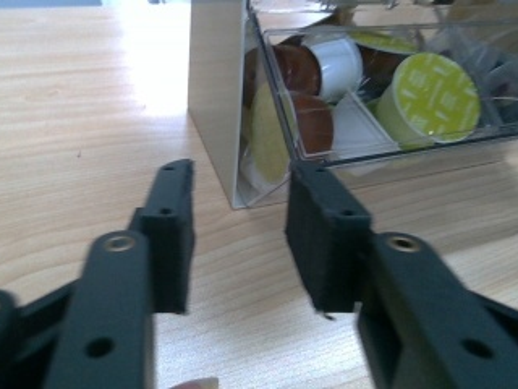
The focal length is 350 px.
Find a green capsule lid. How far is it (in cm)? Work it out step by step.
Pixel: (434, 96)
Edges: (395, 77), (478, 118)
Apparent size = sqrt((478 - 395)^2 + (118 - 77)^2) = 93 px
Physical size ≈ 5.3 cm
Depth = focal length * physical size / apparent size = 350 * 5.3 / 93 = 19.9 cm
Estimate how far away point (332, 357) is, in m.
0.183
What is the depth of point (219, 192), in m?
0.254
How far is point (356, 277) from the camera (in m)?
0.079
